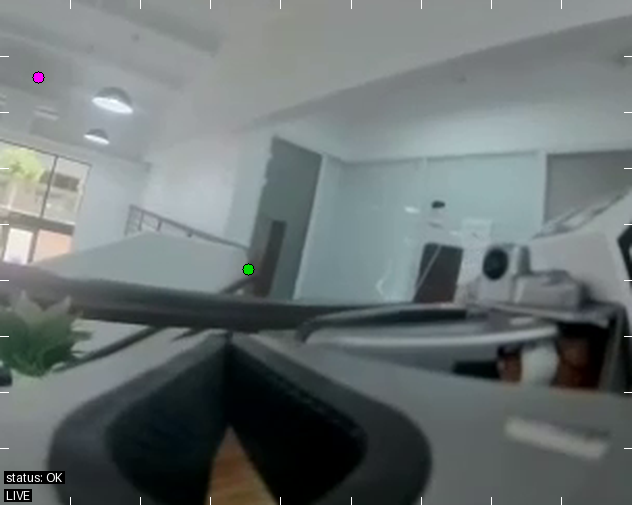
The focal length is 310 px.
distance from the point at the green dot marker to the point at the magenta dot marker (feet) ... 18.4
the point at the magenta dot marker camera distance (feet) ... 12.0
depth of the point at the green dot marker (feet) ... 8.6
